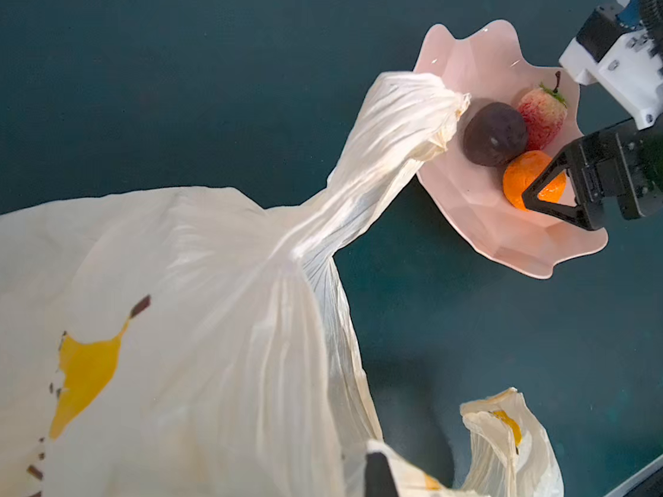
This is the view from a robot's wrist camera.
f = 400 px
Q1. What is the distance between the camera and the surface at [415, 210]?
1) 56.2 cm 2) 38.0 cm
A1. 2

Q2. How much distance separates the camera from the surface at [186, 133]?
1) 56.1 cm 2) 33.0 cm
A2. 2

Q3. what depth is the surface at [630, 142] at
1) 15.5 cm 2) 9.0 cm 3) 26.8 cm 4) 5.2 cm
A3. 3

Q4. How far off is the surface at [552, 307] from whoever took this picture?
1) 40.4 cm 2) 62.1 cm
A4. 1

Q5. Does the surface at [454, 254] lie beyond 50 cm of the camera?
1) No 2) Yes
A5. 1

